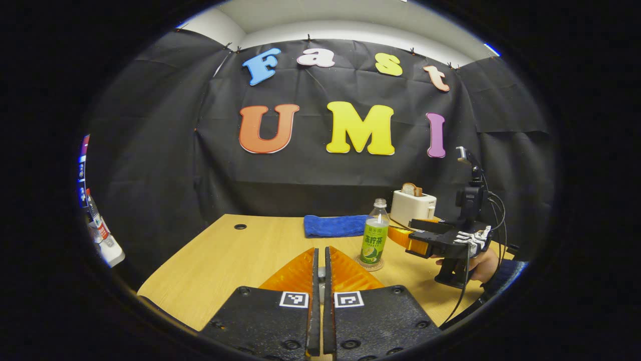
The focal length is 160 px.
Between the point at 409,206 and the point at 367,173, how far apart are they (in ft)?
0.874

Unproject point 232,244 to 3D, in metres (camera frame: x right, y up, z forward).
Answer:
(-0.290, -0.224, 0.437)

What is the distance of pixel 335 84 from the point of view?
2.316 ft

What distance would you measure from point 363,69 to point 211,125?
0.943 meters

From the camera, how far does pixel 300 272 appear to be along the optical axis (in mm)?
99

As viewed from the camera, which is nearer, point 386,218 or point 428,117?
point 386,218

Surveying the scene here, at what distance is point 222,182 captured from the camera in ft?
2.379

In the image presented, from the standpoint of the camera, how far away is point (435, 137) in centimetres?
68.7

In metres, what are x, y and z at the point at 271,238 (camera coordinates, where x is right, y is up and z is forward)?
(-0.171, -0.216, 0.520)

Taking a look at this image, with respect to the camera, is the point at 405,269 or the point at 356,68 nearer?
the point at 405,269

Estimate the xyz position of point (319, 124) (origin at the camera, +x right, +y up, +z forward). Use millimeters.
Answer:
(-4, 335, 729)

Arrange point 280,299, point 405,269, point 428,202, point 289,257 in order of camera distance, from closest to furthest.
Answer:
point 280,299, point 405,269, point 289,257, point 428,202

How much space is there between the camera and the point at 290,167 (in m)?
0.727

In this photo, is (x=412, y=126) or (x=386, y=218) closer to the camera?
(x=386, y=218)

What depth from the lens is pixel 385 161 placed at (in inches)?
28.68

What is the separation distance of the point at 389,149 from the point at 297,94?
1.924 ft

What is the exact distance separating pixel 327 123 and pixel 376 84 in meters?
0.416

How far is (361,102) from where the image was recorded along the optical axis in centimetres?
70.9

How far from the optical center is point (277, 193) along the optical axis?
731 mm

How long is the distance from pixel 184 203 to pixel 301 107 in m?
0.832

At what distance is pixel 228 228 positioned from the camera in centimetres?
55.6

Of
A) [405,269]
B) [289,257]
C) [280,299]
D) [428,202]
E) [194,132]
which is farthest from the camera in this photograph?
[194,132]

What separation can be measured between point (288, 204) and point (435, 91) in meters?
1.232
